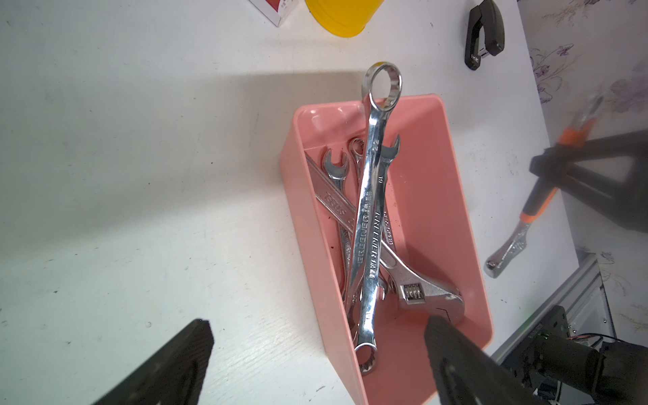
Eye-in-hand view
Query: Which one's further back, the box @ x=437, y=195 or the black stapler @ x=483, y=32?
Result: the black stapler
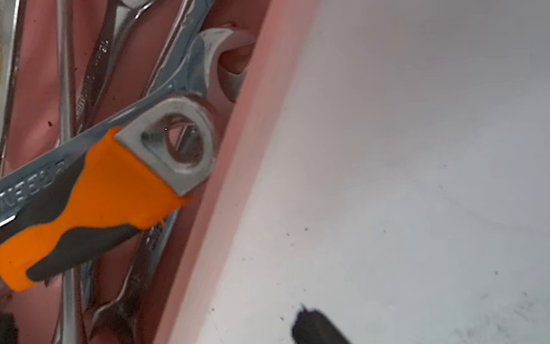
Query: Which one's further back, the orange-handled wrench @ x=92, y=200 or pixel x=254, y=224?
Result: pixel x=254, y=224
